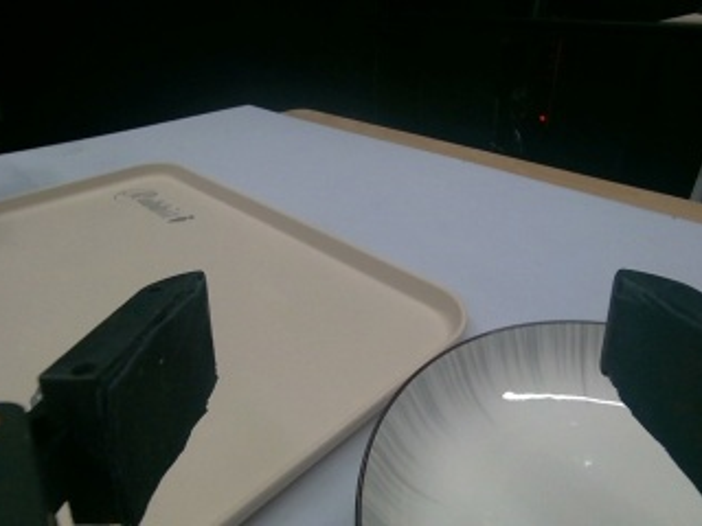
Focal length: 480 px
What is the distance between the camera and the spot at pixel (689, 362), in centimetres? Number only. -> 7.3
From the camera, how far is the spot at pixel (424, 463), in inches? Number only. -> 6.9
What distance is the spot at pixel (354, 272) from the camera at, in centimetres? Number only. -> 30.8
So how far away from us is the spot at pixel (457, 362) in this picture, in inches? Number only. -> 7.8
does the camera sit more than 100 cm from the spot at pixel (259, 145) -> no
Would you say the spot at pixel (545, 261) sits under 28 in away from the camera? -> yes
